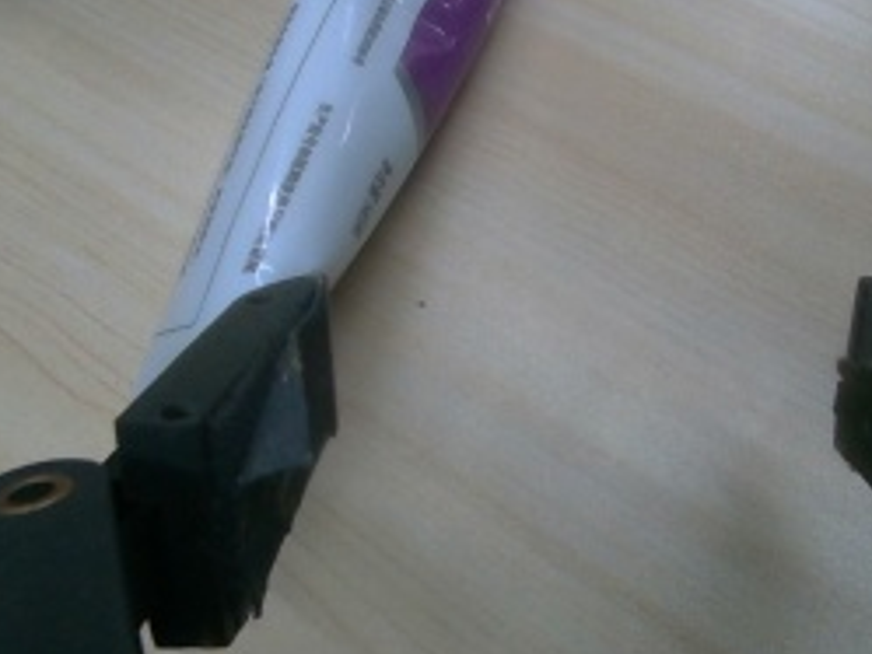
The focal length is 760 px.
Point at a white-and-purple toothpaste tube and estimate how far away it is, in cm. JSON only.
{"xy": [390, 15], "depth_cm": 14.0}
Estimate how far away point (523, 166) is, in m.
0.157
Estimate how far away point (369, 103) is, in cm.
13.1
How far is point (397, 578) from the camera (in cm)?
12.1
